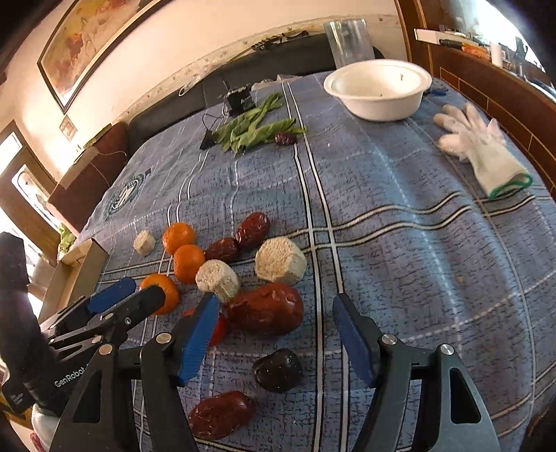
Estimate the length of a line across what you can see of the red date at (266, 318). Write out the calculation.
True size ≈ 2.9 cm
Endpoints: (255, 288), (273, 336)
Size in pixels = √((273 - 255)² + (336 - 288)²) = 51 px
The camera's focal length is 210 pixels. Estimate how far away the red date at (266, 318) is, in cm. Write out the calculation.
Depth = focal length × true size / size in pixels = 210 × 2.9 / 51 = 11.9 cm
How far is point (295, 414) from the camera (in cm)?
8.9
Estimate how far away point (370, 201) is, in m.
0.148
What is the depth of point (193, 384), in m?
0.116
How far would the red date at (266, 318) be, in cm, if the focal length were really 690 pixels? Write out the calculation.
Depth = focal length × true size / size in pixels = 690 × 2.9 / 51 = 39.2 cm
